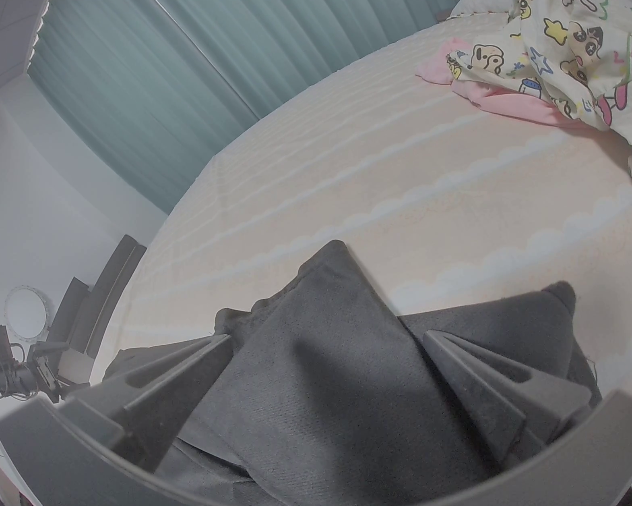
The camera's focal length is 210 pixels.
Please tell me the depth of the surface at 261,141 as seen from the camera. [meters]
Roughly 0.603 m.
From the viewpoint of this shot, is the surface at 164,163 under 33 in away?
No
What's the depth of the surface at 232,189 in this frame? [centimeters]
About 44.9 cm from the camera.
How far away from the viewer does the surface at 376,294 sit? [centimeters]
The surface at 376,294 sits about 12.7 cm away.
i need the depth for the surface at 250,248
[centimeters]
Looks like 24.8 cm.
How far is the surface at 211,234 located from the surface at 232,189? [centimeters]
My estimate is 14.2 cm.
